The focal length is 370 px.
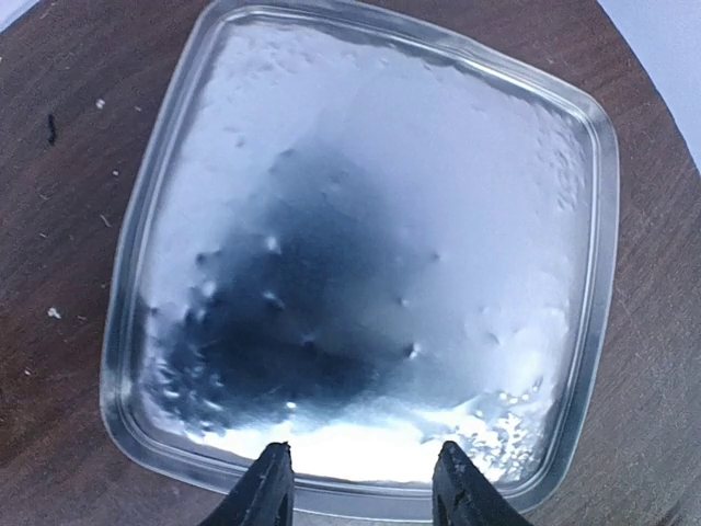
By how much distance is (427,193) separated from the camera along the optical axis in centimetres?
13.1

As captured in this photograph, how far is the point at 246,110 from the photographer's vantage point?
0.124 m

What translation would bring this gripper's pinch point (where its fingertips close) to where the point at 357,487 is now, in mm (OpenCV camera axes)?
(-1, 31, 31)

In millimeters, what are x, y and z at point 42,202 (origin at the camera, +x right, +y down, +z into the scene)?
(-130, -24, 114)

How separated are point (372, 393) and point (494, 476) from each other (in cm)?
6.8

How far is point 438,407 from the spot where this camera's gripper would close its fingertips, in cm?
4.6

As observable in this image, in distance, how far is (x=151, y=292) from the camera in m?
0.117

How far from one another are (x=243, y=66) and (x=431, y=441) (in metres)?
0.159

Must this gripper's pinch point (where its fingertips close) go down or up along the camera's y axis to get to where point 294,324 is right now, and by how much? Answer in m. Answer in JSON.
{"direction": "up", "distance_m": 0.033}

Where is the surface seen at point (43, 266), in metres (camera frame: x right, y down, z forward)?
(-0.126, 0.003, 0.113)

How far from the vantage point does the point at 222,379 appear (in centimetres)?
11.9

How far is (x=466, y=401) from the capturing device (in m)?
0.130

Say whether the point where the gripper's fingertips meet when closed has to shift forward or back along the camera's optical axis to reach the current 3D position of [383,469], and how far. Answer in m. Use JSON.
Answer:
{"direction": "forward", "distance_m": 0.032}

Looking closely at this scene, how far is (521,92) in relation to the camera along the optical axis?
13.9cm

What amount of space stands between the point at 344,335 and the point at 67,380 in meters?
0.114

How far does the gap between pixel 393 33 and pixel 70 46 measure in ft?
0.492

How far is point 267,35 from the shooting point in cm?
12.6

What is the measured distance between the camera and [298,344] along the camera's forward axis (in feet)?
0.402

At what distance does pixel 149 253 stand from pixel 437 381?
0.113 metres

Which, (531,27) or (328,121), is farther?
(531,27)

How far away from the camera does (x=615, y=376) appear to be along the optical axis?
0.143 m

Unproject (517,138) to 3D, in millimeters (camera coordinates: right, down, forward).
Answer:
(66, -50, 138)

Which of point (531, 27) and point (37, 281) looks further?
point (531, 27)

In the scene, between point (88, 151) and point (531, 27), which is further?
point (531, 27)

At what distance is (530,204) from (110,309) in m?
0.164
